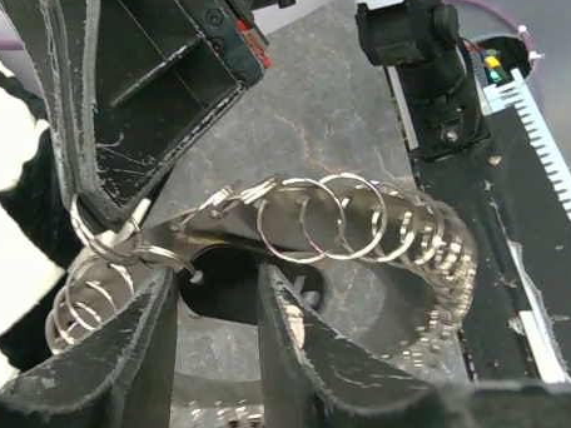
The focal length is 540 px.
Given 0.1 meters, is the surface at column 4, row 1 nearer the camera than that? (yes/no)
no
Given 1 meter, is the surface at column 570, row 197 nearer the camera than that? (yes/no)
yes
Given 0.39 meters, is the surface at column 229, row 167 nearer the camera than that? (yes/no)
no
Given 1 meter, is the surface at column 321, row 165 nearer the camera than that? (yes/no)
yes
